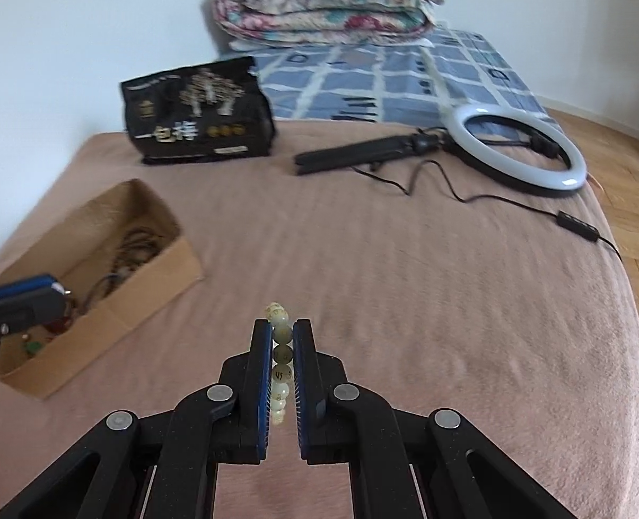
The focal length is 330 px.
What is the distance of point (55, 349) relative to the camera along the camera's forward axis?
21.4 cm

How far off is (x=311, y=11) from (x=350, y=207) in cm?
85.3

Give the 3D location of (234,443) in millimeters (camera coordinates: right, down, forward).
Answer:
(-19, 44, 66)

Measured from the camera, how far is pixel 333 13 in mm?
820

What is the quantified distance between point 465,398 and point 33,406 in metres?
0.427

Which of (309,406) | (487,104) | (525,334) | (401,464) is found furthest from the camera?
(487,104)

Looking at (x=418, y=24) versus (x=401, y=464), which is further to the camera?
(x=418, y=24)

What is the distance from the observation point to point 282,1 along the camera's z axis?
801 mm

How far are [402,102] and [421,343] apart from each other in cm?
49.8

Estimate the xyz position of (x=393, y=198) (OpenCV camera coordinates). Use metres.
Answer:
(0.090, -0.072, 0.381)

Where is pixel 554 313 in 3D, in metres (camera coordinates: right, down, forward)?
(0.237, 0.055, 0.261)

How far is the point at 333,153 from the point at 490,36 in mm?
1316

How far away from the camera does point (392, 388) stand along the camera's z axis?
241 mm

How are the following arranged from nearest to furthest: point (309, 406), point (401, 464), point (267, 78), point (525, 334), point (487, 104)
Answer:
point (401, 464)
point (309, 406)
point (525, 334)
point (487, 104)
point (267, 78)

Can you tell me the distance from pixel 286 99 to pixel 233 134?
25.0 centimetres

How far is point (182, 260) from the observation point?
29.1cm

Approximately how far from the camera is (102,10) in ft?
1.556

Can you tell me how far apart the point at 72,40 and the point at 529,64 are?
5.698ft

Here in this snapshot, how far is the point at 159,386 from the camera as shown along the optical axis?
0.819 feet

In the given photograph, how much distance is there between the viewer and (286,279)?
0.318 m

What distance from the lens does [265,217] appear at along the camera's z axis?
378mm

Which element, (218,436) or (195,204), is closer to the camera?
(218,436)

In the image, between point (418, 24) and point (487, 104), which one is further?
point (418, 24)
